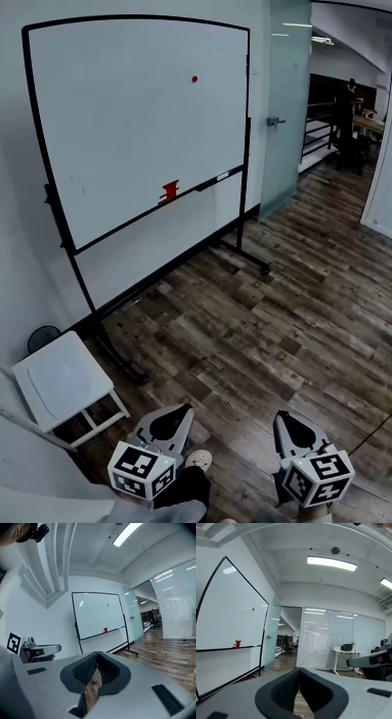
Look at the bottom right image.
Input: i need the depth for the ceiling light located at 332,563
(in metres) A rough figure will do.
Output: 1.51m.
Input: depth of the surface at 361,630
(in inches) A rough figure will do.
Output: 100in from the camera.
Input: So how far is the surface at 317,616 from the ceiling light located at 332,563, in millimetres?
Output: Straight line: 1826mm.
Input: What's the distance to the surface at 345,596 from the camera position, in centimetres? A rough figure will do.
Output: 292cm or so.
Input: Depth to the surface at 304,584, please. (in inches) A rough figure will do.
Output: Maybe 126in.
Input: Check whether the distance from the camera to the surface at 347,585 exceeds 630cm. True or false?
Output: False.
